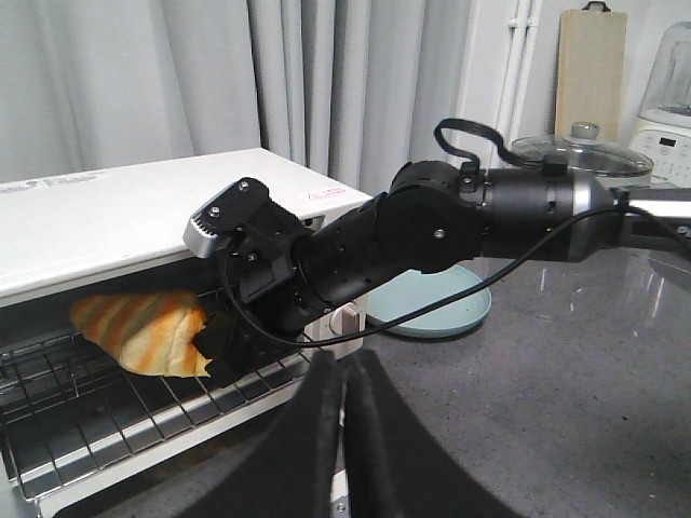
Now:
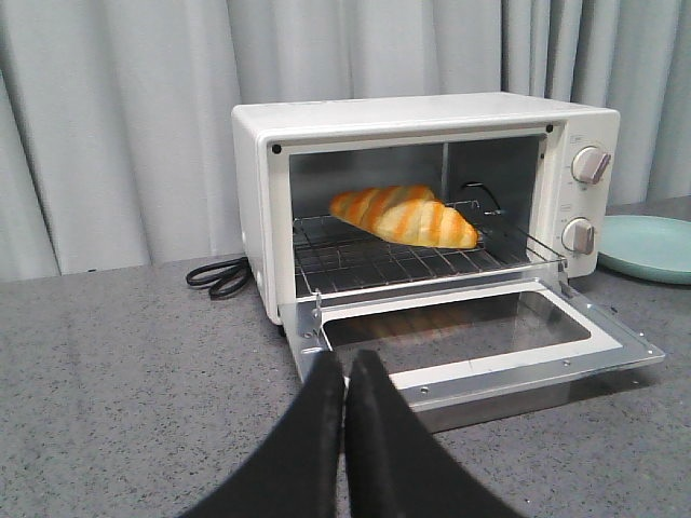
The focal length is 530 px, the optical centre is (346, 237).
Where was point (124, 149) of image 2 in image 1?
out of view
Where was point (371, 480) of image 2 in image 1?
on the gripper
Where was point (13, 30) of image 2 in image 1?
out of view
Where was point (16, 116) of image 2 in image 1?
out of view
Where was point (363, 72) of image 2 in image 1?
[89, 124]
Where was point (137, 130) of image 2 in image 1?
out of view
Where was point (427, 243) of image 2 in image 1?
[180, 373]
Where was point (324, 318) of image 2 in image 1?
[50, 505]
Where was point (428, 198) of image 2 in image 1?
[179, 313]
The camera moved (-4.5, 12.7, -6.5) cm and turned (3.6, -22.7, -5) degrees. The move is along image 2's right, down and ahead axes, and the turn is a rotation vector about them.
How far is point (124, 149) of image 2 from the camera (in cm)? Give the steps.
Same point in image 1: out of view, so can't triangulate
Depth ≈ 65.4 cm
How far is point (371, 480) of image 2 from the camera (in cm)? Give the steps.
Same point in image 1: it moves with the camera, so can't triangulate
Depth ≈ 6.9 cm
